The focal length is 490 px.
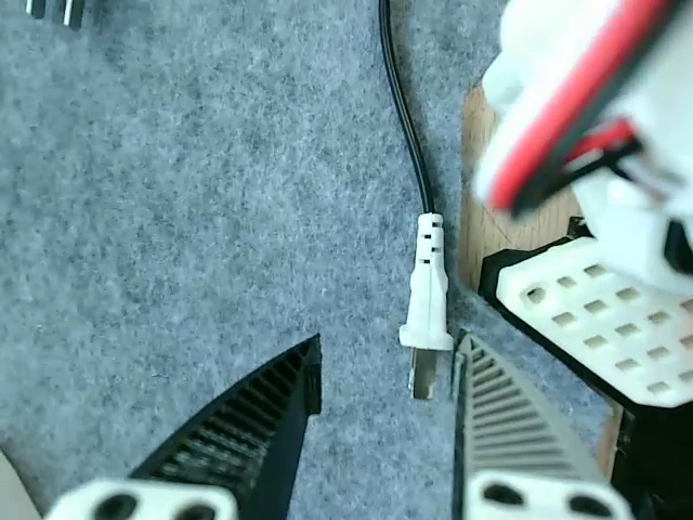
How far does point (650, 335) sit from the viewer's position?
130 mm

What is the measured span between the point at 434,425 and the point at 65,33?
16.8 centimetres

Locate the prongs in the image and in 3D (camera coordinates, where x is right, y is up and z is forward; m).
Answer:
[422, 374], at (0.022, -0.032, 0.140)

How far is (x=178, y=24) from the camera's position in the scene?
14.4 centimetres

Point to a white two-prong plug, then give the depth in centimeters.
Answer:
(427, 293), 13.8 centimeters

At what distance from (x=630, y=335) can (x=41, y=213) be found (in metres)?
0.18

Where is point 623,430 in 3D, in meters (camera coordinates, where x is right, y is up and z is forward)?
(0.083, -0.051, 0.148)

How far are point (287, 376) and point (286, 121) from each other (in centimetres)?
7.6

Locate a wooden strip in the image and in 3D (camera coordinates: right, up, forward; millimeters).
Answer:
(502, 235), at (47, 8, 147)

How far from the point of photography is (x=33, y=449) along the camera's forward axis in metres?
0.18

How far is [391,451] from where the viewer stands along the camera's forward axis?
0.546 feet

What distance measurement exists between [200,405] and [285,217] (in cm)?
7.3

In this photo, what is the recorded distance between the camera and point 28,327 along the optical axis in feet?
0.55

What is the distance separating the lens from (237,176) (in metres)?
0.15

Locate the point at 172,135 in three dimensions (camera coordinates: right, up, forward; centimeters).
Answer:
(-5.3, 3.8, 15.0)

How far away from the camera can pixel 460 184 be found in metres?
0.14

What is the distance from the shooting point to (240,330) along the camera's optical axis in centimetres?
16.1
